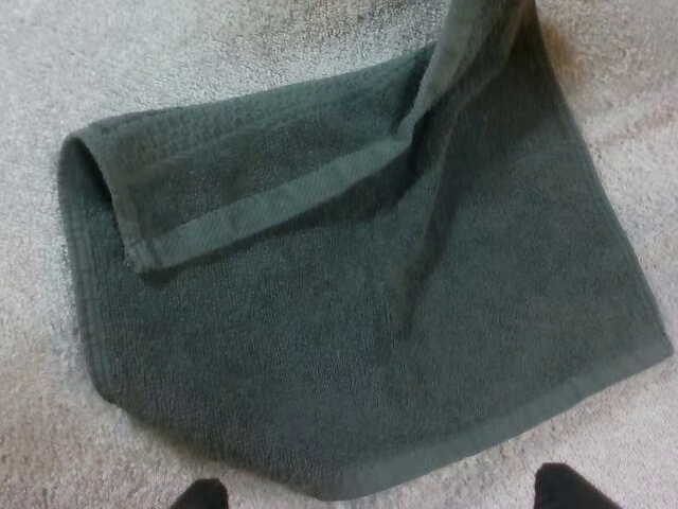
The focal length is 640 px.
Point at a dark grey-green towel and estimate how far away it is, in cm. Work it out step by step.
Pixel: (346, 280)
Endpoints: (86, 358), (598, 183)
Size in pixels = sqrt((598 - 86)^2 + (358 - 183)^2) = 541 px
Actual size ≈ 25.1 cm
Distance = focal length * actual size / size in pixels = 640 * 25.1 / 541 = 29.7 cm
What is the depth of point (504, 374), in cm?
29.7
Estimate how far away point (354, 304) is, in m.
0.283
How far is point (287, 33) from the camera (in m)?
0.296
